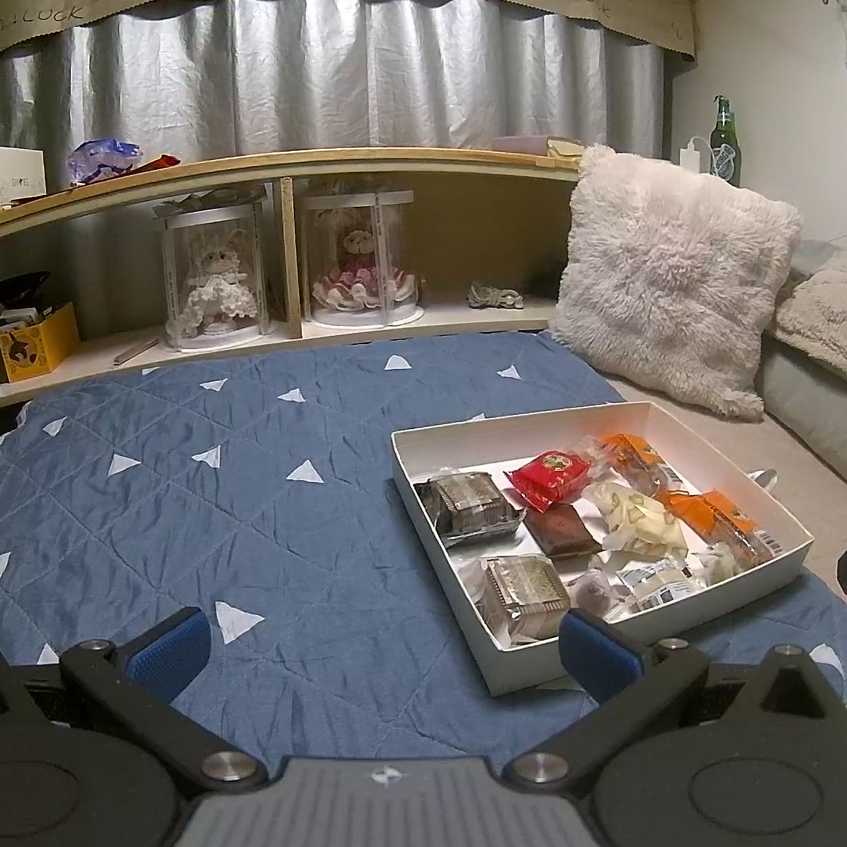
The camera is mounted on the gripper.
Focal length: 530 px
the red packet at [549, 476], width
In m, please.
0.055 meters.
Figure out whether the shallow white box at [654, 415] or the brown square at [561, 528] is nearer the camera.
The brown square.
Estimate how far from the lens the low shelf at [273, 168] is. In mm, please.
631 millimeters.
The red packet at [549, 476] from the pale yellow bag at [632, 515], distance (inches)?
3.7 inches.
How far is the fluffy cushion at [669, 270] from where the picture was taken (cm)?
62.5 centimeters.
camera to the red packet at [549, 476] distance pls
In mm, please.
483 millimeters.
